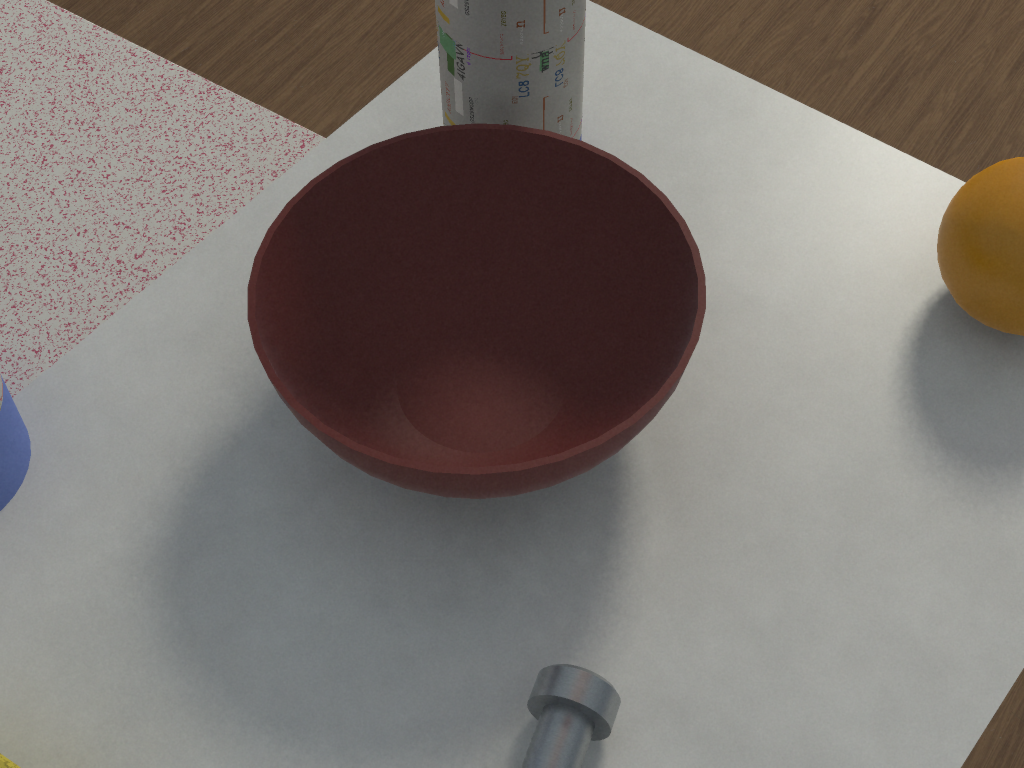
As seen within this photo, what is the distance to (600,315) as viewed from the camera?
0.633m

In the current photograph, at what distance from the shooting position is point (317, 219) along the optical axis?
615 mm

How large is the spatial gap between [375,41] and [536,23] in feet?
4.196

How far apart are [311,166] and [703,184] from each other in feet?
0.610

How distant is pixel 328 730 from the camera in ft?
1.763

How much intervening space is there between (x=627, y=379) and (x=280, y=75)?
1.305m

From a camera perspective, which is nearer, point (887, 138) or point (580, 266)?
point (580, 266)

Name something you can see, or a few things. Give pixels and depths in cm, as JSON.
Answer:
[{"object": "bowl", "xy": [477, 308], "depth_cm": 64.8}]

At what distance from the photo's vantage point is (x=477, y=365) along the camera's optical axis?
0.631m

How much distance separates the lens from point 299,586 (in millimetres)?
573

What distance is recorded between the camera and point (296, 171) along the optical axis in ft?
2.319

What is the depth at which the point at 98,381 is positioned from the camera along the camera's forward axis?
634 millimetres

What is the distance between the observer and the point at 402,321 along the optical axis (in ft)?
2.107

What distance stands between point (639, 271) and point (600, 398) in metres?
0.056

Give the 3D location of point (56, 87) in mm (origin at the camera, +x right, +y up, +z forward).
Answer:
(-228, 148, 745)

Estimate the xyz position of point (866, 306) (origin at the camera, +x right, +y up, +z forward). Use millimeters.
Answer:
(155, 34, 653)

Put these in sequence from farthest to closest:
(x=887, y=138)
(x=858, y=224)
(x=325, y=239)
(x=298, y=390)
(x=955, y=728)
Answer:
1. (x=887, y=138)
2. (x=858, y=224)
3. (x=325, y=239)
4. (x=298, y=390)
5. (x=955, y=728)

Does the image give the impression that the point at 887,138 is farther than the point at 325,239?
Yes
